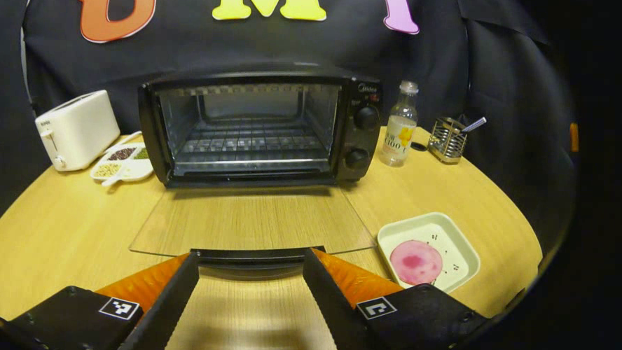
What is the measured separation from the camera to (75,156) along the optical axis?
262 mm

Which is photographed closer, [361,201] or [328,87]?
[328,87]

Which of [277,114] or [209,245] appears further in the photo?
[277,114]

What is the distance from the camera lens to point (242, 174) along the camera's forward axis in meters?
0.307

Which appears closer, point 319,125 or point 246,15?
point 319,125

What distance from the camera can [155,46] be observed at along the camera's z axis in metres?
0.399

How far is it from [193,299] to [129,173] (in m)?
0.279

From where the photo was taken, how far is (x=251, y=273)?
20.4 centimetres

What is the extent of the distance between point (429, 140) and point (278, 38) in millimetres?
508

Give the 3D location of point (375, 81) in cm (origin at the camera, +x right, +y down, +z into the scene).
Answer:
(9.2, -13.6, 26.7)

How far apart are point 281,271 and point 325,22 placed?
693 millimetres

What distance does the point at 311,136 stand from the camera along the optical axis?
398 mm

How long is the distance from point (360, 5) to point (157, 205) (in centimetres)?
81.6

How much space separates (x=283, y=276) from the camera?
220 millimetres

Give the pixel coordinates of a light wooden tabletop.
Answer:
[46, 234]

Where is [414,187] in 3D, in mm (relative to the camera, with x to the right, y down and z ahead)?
(195, 27, 387)

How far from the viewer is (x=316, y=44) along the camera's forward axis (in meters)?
0.549

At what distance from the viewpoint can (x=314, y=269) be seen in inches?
5.22
